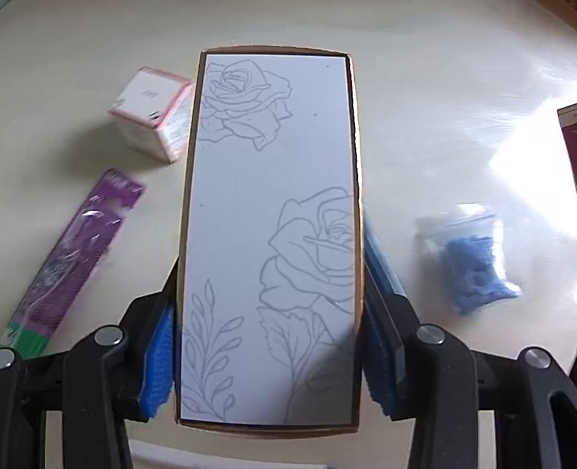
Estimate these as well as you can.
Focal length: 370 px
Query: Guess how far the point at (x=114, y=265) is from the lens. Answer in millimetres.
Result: 248 millimeters
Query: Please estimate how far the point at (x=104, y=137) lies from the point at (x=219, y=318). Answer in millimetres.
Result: 250 millimeters
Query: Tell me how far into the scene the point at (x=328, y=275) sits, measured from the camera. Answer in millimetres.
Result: 93 millimeters
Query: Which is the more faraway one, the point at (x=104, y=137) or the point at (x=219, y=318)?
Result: the point at (x=104, y=137)
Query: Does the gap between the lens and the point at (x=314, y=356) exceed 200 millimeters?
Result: no
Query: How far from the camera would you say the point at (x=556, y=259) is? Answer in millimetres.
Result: 257 millimeters
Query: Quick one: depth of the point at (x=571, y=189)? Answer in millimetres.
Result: 275 millimeters
